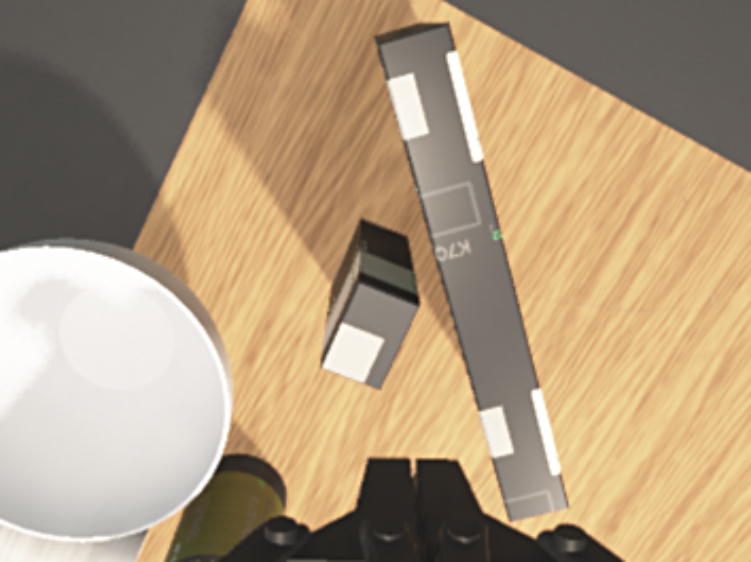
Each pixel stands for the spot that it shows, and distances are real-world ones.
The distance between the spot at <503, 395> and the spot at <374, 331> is 2 inches.
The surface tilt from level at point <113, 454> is 52 degrees.
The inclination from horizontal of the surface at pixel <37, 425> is 51 degrees.
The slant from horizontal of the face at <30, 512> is 84 degrees.
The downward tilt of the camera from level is 70 degrees.
